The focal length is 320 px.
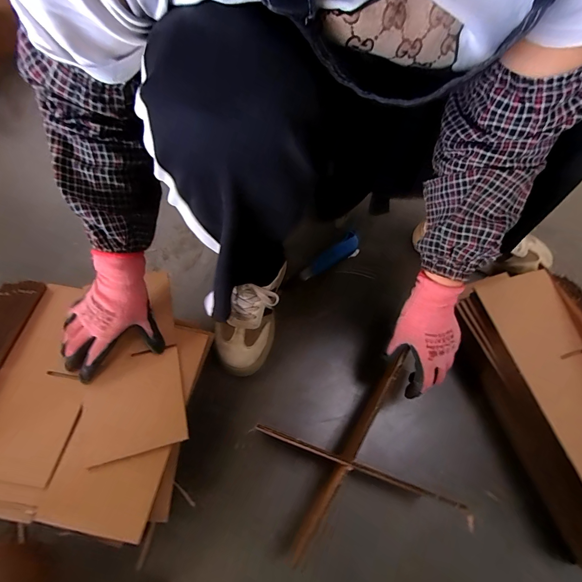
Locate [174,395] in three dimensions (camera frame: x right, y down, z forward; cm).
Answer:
(-15.8, 14.2, 44.3)

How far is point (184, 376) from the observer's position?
45.5 centimetres

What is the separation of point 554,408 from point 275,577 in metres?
0.427

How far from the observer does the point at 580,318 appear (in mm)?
460

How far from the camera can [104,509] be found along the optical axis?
0.381 metres

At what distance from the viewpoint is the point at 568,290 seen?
48.6cm

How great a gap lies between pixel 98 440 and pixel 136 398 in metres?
0.061

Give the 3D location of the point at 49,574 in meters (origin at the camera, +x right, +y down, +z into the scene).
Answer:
(-0.311, 0.364, 0.425)

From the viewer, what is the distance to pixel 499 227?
34.6 cm

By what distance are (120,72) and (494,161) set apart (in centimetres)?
35.2

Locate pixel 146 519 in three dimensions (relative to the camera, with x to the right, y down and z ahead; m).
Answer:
(-0.170, 0.267, 0.384)

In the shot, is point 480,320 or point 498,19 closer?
point 498,19

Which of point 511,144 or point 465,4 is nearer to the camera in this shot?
point 465,4

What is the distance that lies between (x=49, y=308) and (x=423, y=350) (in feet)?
1.772

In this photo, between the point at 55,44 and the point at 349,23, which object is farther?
the point at 55,44

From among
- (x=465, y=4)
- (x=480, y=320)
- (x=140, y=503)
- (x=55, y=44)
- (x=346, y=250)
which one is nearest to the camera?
(x=465, y=4)

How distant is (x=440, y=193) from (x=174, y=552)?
0.572m

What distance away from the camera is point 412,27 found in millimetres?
198

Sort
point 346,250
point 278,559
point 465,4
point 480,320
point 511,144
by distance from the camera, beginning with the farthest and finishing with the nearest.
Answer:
1. point 346,250
2. point 480,320
3. point 278,559
4. point 511,144
5. point 465,4

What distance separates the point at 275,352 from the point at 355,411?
0.538ft

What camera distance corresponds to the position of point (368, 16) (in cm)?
18.4

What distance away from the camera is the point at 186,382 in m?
0.453

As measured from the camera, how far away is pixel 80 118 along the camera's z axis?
329 mm
